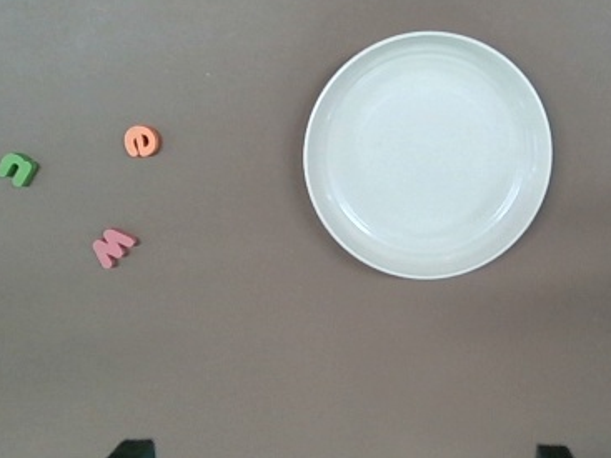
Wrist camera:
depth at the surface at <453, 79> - 51 cm
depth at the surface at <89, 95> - 55 cm
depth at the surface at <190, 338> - 59 cm
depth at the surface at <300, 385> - 59 cm
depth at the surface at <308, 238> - 56 cm
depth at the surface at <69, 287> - 59 cm
